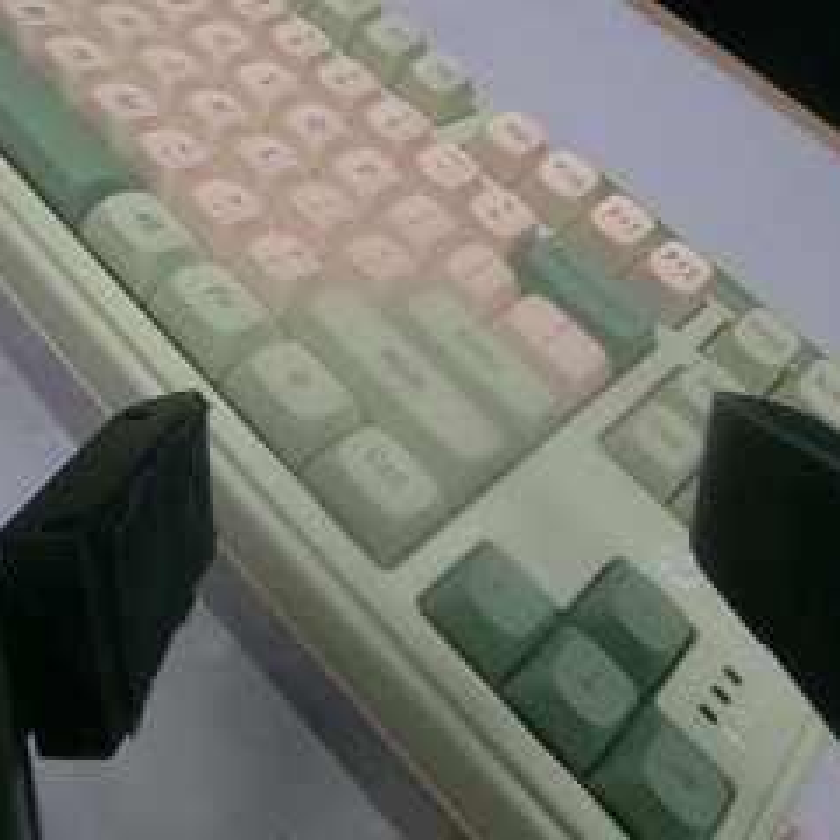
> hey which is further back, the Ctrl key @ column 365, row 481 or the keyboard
keyboard
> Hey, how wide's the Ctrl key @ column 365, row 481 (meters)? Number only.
0.021
